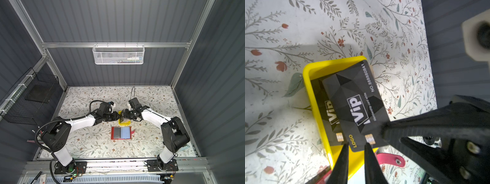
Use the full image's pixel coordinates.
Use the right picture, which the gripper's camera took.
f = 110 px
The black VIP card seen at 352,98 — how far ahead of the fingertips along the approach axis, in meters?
Around 0.035 m forward.

